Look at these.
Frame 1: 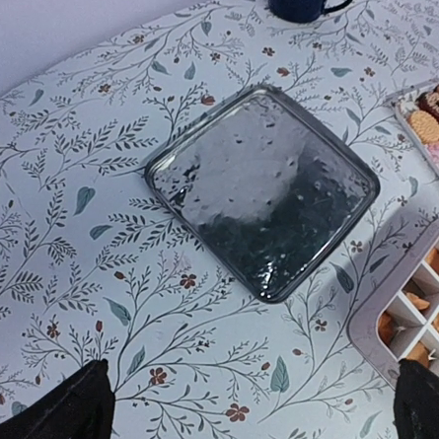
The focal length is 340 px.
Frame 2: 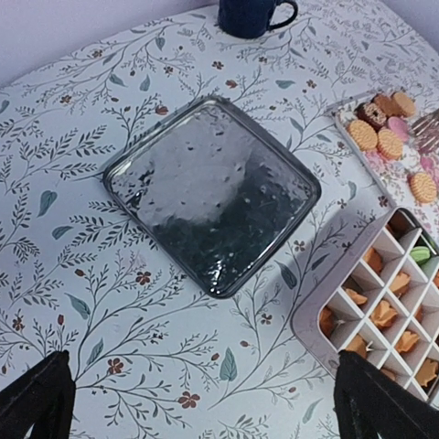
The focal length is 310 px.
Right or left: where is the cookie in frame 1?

Right.

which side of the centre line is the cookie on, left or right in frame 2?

Right.

